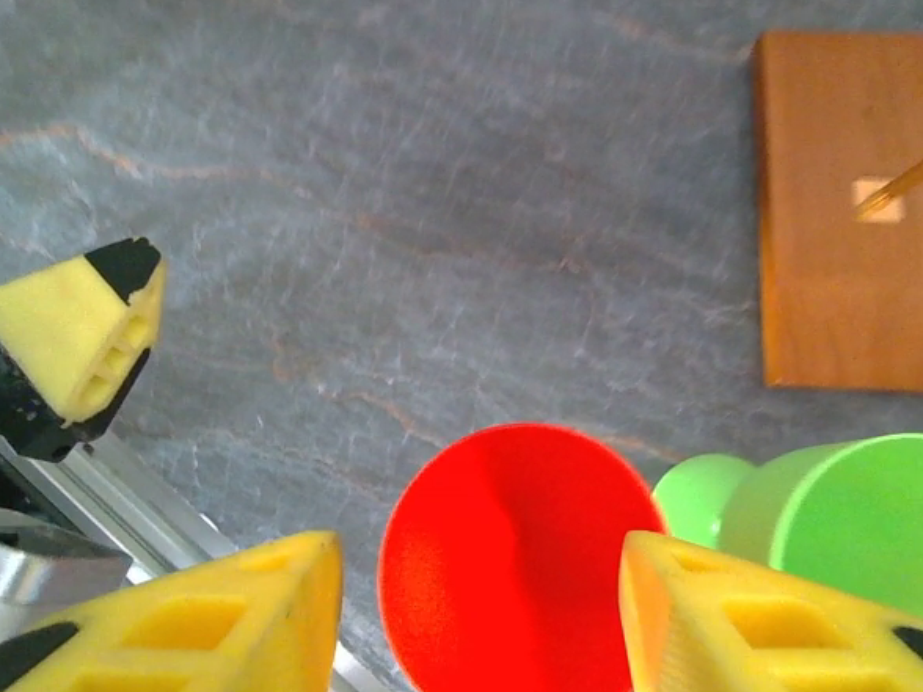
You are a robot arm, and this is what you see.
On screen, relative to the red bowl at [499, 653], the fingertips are higher.
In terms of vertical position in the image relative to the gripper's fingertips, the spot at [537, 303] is further up.
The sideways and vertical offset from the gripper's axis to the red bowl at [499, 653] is 0.2 inches right and 4.2 inches down.
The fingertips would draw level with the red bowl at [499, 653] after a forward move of 2.4 inches.
